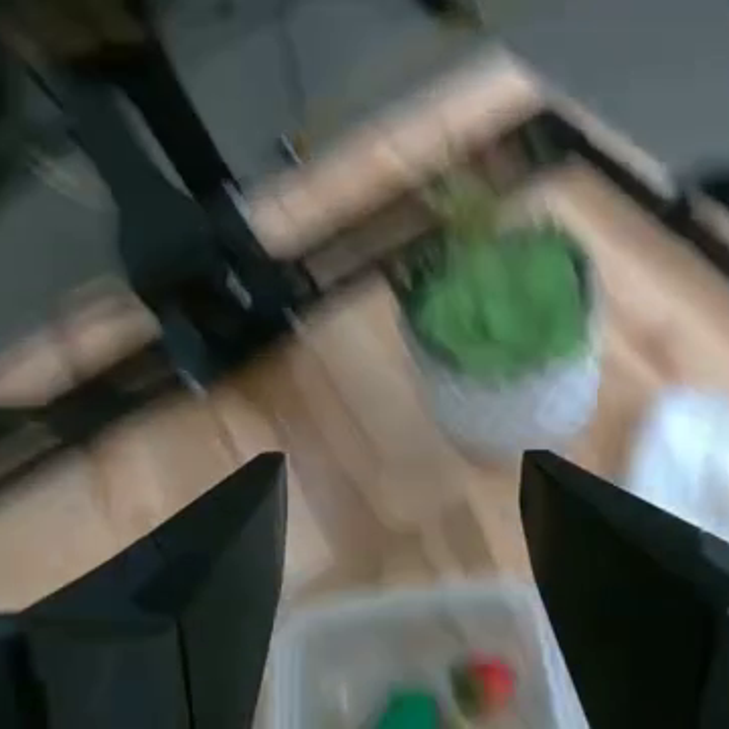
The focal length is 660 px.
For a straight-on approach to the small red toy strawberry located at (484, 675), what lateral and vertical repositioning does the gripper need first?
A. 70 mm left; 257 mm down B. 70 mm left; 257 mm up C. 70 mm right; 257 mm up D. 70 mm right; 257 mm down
D.

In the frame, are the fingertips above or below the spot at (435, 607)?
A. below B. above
B.

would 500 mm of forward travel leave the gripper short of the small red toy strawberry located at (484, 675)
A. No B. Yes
A.

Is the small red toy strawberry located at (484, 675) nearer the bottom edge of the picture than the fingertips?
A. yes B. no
A.

